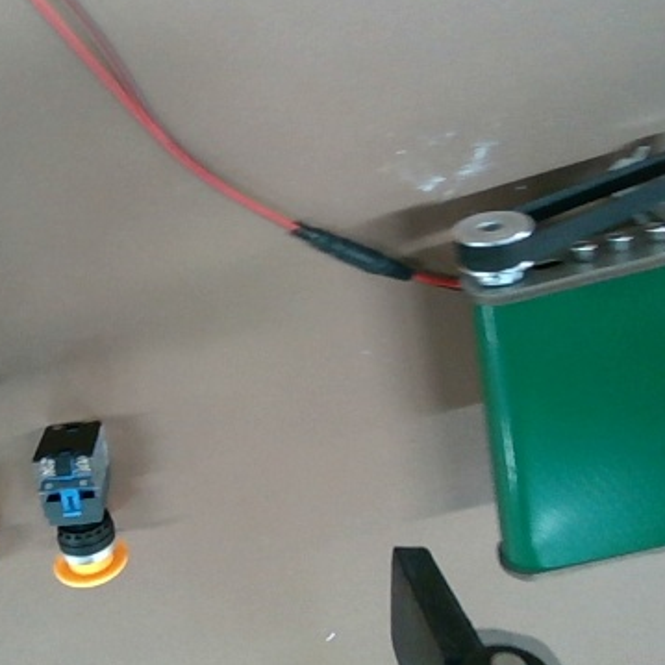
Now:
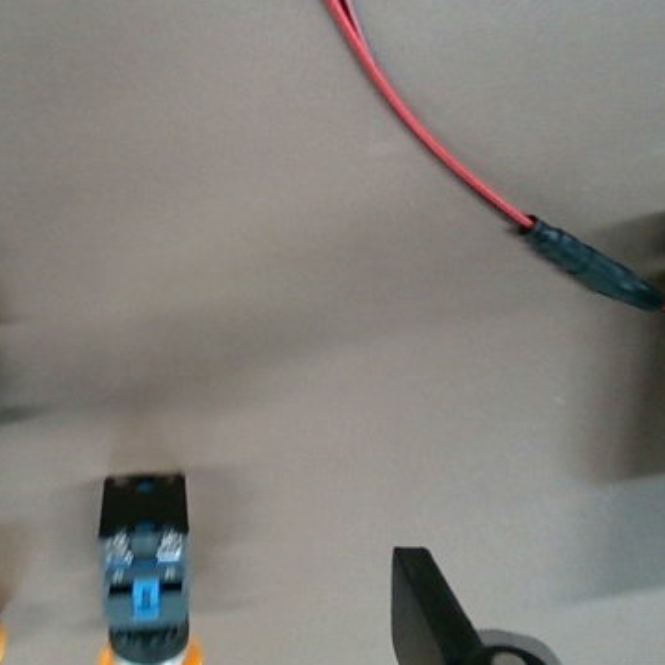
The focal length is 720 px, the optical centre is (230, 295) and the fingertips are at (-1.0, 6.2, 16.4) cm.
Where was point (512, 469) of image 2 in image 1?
[344, 407]
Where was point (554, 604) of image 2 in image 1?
[415, 517]
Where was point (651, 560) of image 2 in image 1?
[485, 479]
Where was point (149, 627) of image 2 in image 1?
[75, 523]
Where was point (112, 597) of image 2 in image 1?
[48, 504]
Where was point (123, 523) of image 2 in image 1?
[51, 451]
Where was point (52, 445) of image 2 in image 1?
[8, 404]
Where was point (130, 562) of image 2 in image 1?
[56, 477]
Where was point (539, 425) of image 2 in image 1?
[357, 372]
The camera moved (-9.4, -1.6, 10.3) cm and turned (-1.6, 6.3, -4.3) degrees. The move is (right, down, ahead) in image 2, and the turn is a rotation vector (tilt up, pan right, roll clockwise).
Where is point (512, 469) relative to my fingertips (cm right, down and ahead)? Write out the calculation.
Same point in image 1: (344, 407)
Lens distortion: small
Without the rotation = (344, 407) rotated by (1.6, -6.3, 4.3) degrees = (256, 391)
Parallax in x = 256 - 512 = -256 px
Pixels from centre = 256 - 230 = 26 px
Depth = (focal length * move right - pixels from centre * move ahead) / parallax = (720 * (-9.4) - 26 * 10.3) / (-256) = (-6768 - 267.8) / (-256) = -7035.8 / (-256) = 27.5 cm
Right of the camera = (x - centre x) * depth / focal length = (512 - 230) * 27.5 / 720 = 10.8 cm
Down from the camera = (y - centre y) * depth / focal length = (469 - 295) * 27.5 / 720 = 6.6 cm
From the fingertips = (right, down, depth) - fingertips = (10.8, 6.6, 27.5) - (-1.0, 6.2, 16.4) = (11.8, 0.4, 11.1) cm
Would closing now pinch that exact spot? no
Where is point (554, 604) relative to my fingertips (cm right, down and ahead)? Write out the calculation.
Same point in image 1: (415, 517)
Lens distortion: small
Without the rotation = (415, 517) rotated by (1.6, -6.3, 4.3) degrees = (316, 501)
Parallax in x = 316 - 554 = -238 px
Pixels from centre = 316 - 230 = 86 px
Depth = (focal length * move right - pixels from centre * move ahead) / parallax = (720 * (-9.4) - 86 * 10.3) / (-238) = (-6768 - 885.8) / (-238) = -7653.8 / (-238) = 32.2 cm
Right of the camera ~ 14.7 cm
Down from the camera ~ 14.0 cm
From the fingertips = (right, down, depth) - fingertips = (14.7, 14.0, 32.2) - (-1.0, 6.2, 16.4) = (15.7, 7.8, 15.8) cm
Would closing now pinch that exact spot? no
